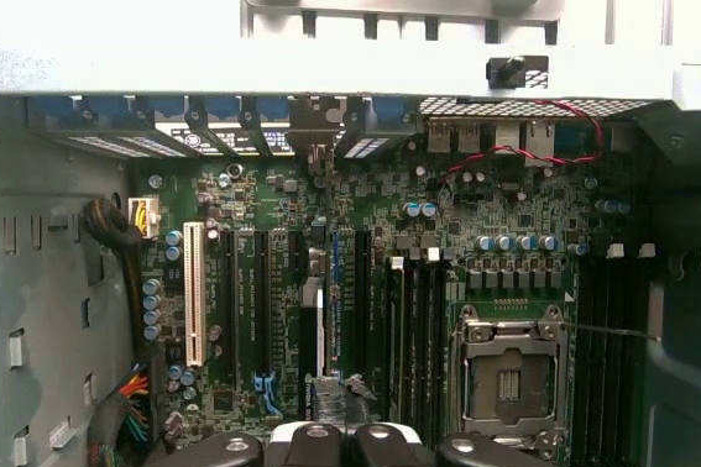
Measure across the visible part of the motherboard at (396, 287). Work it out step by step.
Physical size ≈ 27.7 cm
Edge pixels: (144, 276), (584, 296)
Size in the image = sqrt((584 - 144)^2 + (296 - 276)^2) = 440 px
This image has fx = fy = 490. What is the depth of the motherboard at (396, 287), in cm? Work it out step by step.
Depth = focal length * physical size / size in the image = 490 * 27.7 / 440 = 30.8 cm
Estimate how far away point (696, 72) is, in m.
0.167
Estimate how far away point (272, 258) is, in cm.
30.0
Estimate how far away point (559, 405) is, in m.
0.313
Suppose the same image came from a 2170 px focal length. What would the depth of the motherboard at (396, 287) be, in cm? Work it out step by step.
Depth = focal length * physical size / size in the image = 2170 * 27.7 / 440 = 136.6 cm
